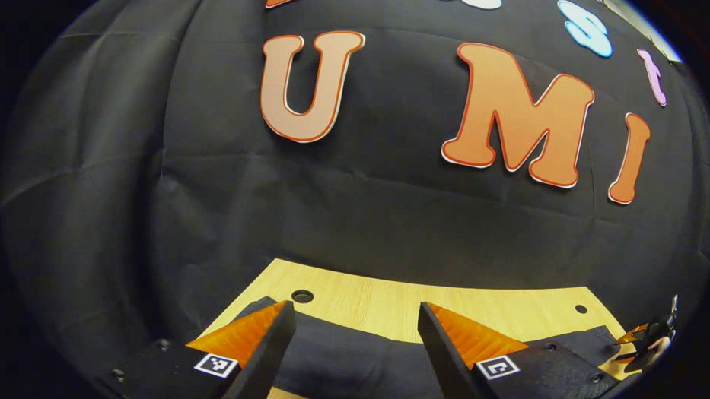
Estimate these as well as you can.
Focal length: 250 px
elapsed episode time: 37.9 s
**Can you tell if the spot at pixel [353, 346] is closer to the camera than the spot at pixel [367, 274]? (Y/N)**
Y

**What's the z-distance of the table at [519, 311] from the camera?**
It's 510 mm away.

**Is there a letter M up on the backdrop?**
Yes, there's an orange letter M on it.

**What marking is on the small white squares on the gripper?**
They carry black-and-white square fiducial-style tag patterns.

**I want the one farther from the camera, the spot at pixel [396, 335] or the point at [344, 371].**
The more distant is the spot at pixel [396, 335].

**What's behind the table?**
A black, creased fabric-like backdrop hangs behind it.

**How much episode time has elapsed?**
37.9 s have elapsed in the episode.

